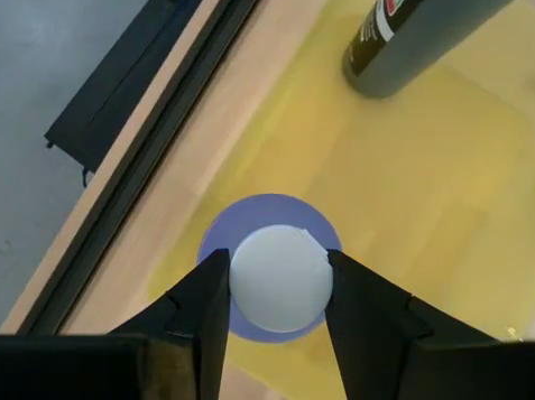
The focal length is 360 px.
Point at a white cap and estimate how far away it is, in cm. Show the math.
Pixel: (280, 270)
Endpoints: (281, 225), (281, 332)
Span in the image = 332 - 225 = 107 px
Real span ≈ 2.8 cm
Depth = focal length * real span / span in the image = 360 * 2.8 / 107 = 9.4 cm
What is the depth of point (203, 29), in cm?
24.8
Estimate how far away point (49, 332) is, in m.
0.243
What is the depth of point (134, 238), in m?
0.258
